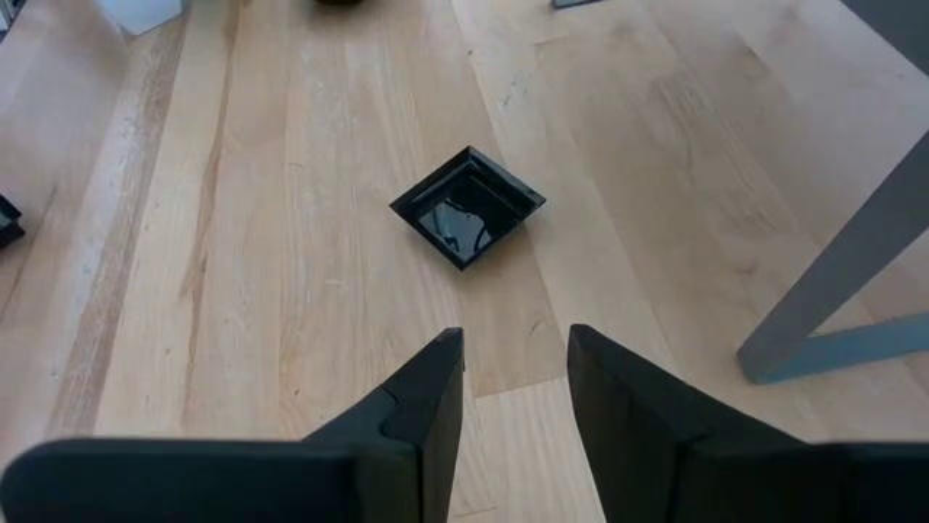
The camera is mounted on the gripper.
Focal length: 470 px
### Can the hand, opened 3 centimetres, get around the small square plate? (yes/no)
No.

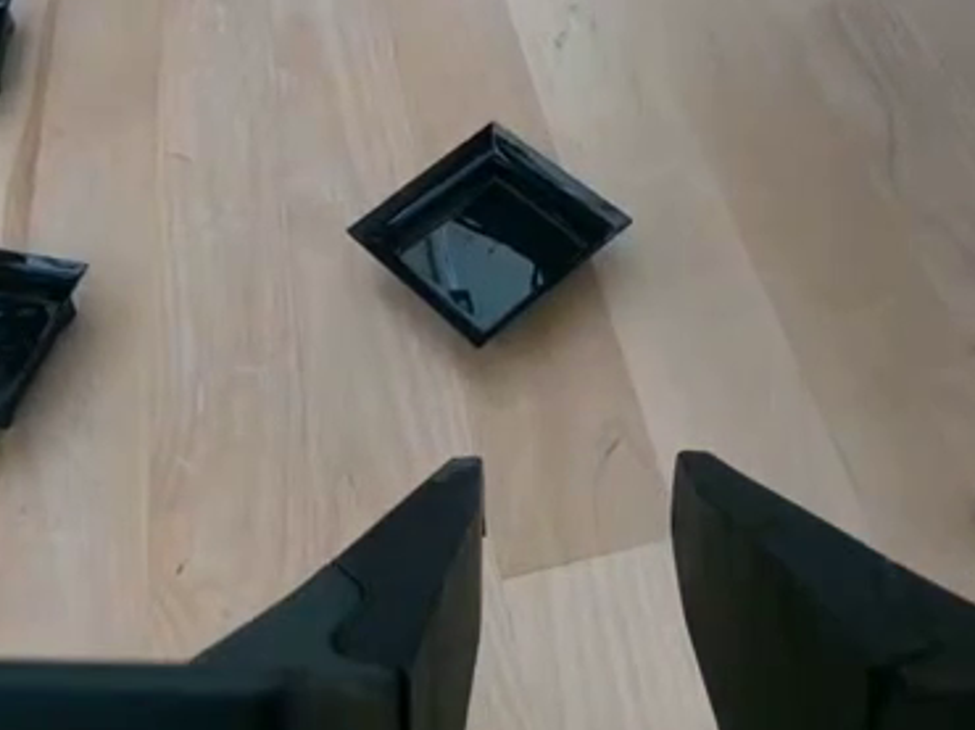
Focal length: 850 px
### Can the hand, opened 15 centimetres, get around the square plate? (yes/no)
Yes.

